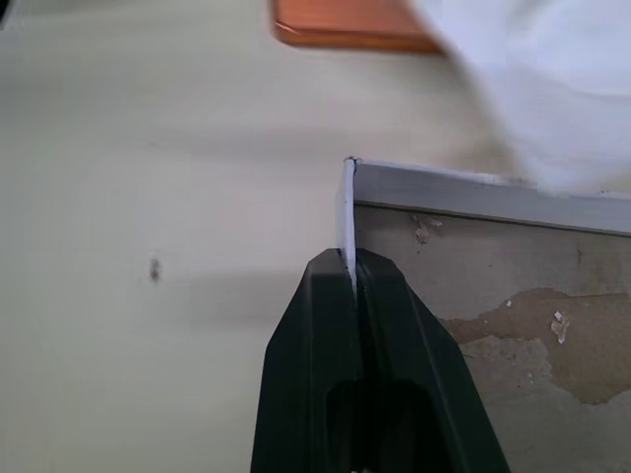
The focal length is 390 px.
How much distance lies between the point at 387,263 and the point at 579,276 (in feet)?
0.262

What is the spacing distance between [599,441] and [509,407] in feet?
0.090

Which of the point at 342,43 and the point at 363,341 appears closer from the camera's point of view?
the point at 363,341

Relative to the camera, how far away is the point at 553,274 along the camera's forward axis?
0.121 meters

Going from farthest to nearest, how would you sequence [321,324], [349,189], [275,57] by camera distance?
[275,57]
[349,189]
[321,324]

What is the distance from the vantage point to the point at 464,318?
0.108 m

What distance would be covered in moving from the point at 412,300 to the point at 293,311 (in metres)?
0.022

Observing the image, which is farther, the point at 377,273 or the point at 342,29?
the point at 342,29

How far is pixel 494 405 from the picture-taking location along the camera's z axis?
10.0 cm

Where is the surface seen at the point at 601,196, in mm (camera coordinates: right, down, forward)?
(88, -12, 120)

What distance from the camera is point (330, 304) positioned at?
6.9 cm

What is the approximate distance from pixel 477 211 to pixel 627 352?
0.060 meters

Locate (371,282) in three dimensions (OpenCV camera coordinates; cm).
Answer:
(1.1, 0.9, 7.4)

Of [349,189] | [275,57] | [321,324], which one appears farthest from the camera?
[275,57]

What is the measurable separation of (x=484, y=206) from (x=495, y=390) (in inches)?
2.06

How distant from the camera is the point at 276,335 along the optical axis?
0.067 meters

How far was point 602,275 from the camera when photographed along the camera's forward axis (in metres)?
0.125

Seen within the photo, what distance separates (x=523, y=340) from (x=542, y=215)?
0.041 metres

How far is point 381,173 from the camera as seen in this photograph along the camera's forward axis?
10.3 centimetres

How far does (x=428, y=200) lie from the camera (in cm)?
11.4

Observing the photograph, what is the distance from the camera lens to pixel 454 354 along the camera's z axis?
0.209 ft

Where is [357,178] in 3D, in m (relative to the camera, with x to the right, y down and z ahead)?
(0.011, -0.016, 0.104)

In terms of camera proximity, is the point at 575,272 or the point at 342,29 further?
the point at 342,29
